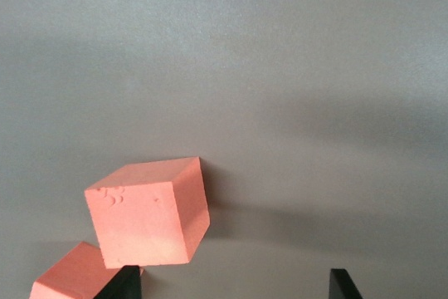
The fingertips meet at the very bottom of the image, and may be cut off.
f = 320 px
Input: Moving forward 9.8 cm along where it's aimed, does the hand stay short of the pink block @ column 148, row 211? (Y/N)
Output: N
Input: Lateral shift needed to align the end effector with the pink block @ column 148, row 211?
Output: My estimate is 5.9 cm left.
